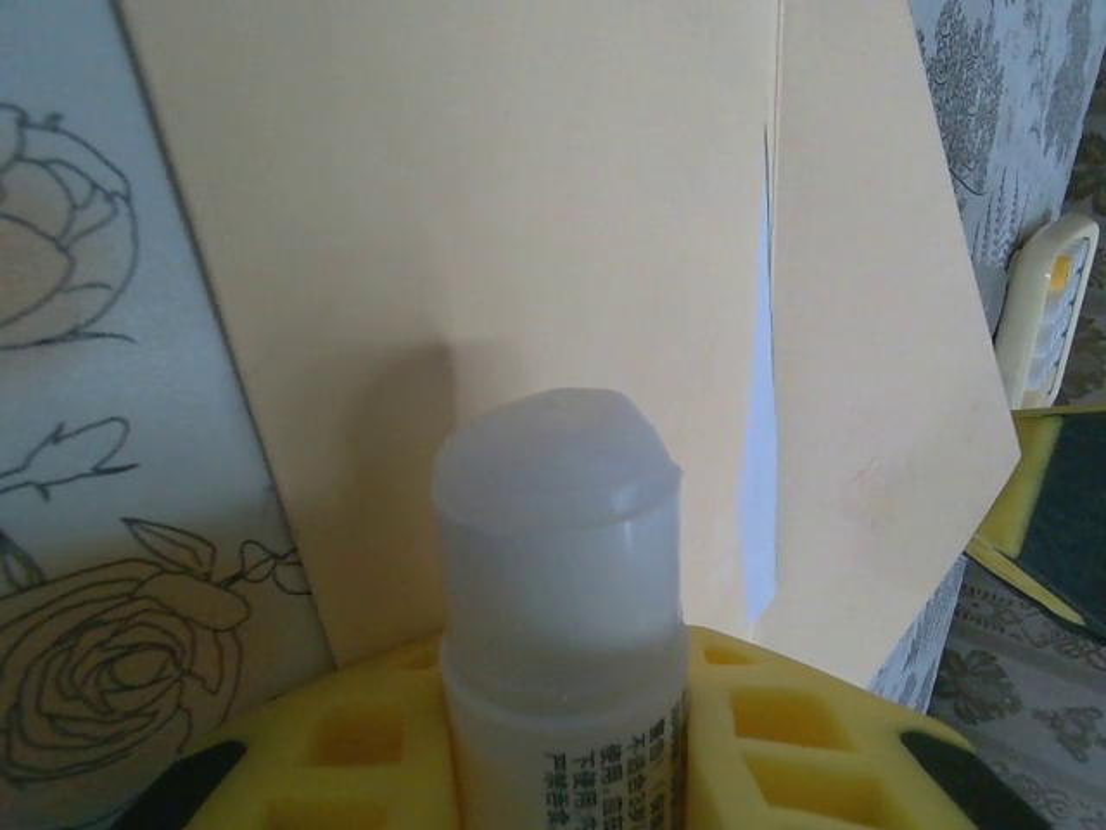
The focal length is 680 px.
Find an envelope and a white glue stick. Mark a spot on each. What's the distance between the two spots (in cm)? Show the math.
Envelope: pixel (462, 208), depth: about 7.8 cm
White glue stick: pixel (559, 485), depth: about 5.4 cm
Offset in the image plane: about 3.2 cm
Depth offset = 7.8 - 5.4 = 2.4 cm
Distance = sqrt(offset in the image plane^2 + depth offset^2) = sqrt(3.2^2 + 2.4^2) = 4.0 cm
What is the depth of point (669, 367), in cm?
11.9
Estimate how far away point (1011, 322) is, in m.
0.352
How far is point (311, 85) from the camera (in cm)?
6.2
